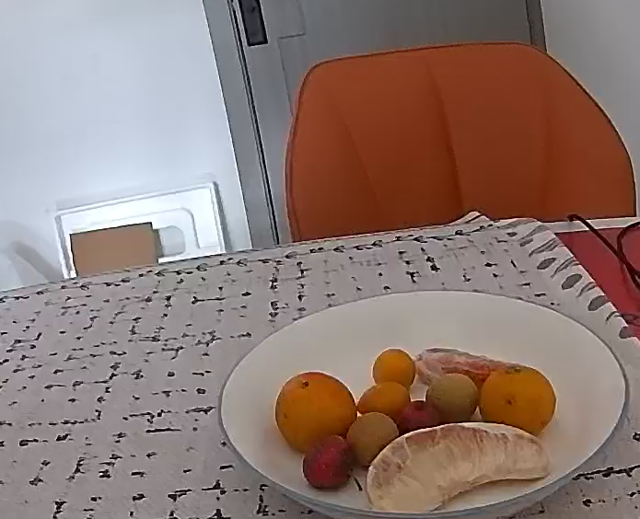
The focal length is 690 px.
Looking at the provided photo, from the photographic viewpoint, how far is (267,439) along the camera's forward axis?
0.332 m

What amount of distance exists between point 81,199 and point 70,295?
1341mm

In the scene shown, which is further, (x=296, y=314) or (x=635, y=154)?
(x=635, y=154)

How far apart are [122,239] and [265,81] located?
1.930 ft

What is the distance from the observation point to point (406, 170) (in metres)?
0.898

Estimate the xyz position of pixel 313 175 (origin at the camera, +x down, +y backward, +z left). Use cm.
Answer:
(-10.2, -83.6, 0.6)

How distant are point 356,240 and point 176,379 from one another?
0.271 m

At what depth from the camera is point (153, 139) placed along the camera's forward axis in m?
1.830

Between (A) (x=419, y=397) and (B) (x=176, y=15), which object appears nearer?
(A) (x=419, y=397)

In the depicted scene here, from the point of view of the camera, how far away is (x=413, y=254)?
23.67 inches

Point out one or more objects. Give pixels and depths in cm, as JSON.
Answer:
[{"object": "peeled pomelo segment", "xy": [455, 464], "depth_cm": 29.9}, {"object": "red fruit", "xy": [328, 464], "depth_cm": 30.3}, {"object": "white bowl", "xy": [588, 345], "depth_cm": 35.2}]

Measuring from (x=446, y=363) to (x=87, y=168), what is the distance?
5.471 feet

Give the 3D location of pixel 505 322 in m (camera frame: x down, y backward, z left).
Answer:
(0.035, -0.400, -0.111)

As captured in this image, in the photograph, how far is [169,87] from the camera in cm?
178.7

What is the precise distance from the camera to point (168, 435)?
0.382 m

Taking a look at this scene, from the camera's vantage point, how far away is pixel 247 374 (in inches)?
14.52

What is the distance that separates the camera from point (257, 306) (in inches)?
20.98

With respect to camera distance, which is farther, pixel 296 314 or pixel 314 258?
pixel 314 258
